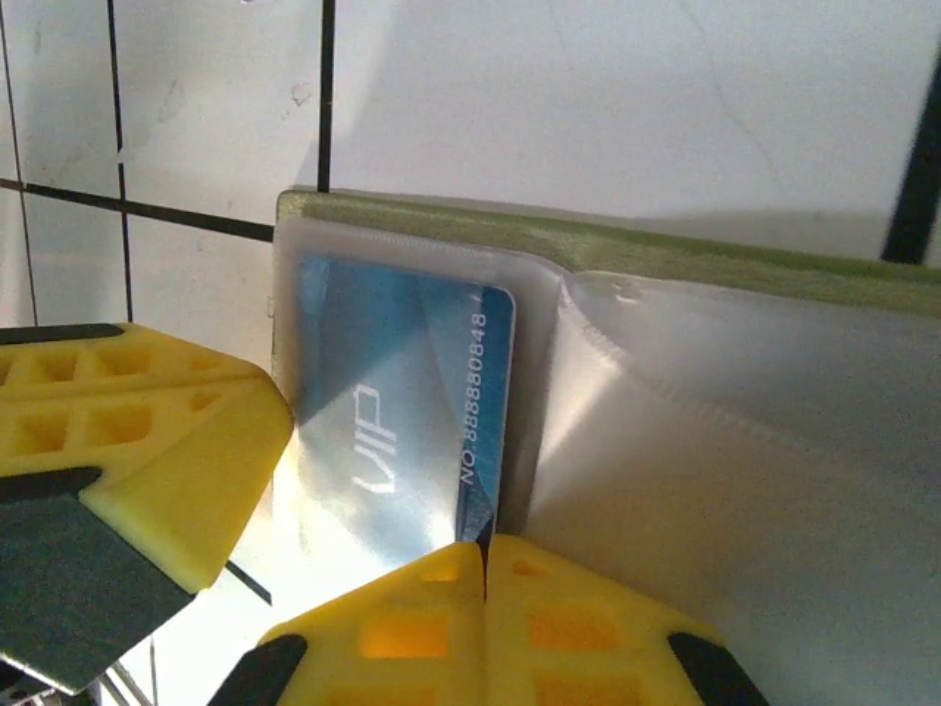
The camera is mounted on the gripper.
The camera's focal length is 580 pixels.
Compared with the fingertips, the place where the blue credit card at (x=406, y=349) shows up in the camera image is higher.
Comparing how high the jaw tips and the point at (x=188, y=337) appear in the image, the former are lower.
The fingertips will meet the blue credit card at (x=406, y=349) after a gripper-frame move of 1 cm to the left, 3 cm up and 2 cm forward.
